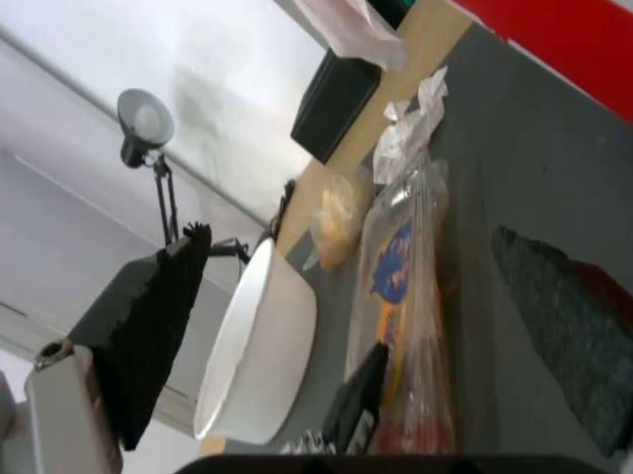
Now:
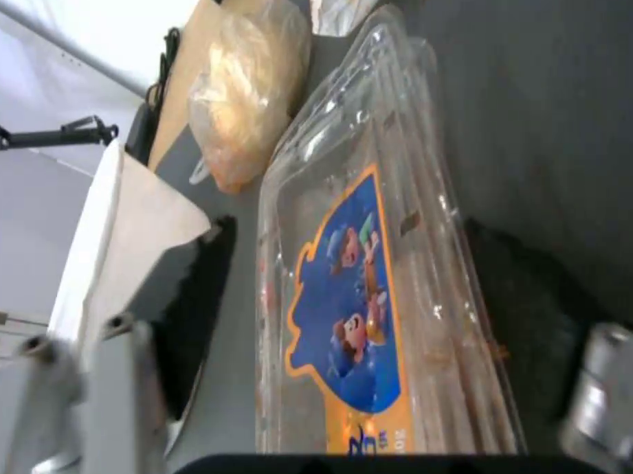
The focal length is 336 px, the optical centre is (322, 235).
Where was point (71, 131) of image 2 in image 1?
[219, 247]
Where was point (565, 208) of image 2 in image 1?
[457, 241]
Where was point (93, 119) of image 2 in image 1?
[234, 239]
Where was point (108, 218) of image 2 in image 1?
[268, 273]
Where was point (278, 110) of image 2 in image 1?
[356, 221]
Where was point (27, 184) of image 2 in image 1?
hidden
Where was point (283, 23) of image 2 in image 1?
[360, 178]
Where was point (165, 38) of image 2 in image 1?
[285, 186]
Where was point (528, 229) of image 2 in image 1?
[447, 252]
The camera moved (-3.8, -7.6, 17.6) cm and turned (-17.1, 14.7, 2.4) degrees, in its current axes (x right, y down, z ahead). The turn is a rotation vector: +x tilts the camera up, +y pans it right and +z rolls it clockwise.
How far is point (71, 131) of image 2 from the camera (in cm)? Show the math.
In image 1: (219, 247)
Lens distortion: small, but non-square pixels can throw off triangulation
Estimated depth ≈ 67.4 cm
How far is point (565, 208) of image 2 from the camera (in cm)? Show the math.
In image 1: (457, 241)
Lens distortion: small
Corrected for the turn = (457, 241) rotated by (17.1, -14.7, -2.4) degrees = (365, 137)
Shift in x = 365 - 565 = -200 px
Pixels from centre = 365 - 322 = 43 px
Depth = (focal length * move right - pixels from centre * move ahead) / shift = (336 * (-3.8) - 43 * 17.6) / (-200) = (-1276.8 - 756.8) / (-200) = -2033.6 / (-200) = 10.2 cm
